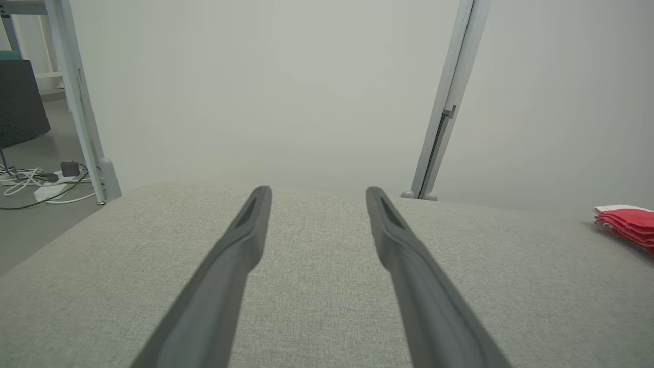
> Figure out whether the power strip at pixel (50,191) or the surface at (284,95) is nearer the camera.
surface at (284,95)
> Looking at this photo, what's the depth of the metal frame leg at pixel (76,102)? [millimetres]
802
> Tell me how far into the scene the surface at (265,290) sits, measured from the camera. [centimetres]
25.0
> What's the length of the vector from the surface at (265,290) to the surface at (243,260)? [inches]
7.8
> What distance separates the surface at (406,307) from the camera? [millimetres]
67
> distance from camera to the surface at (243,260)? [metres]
0.076
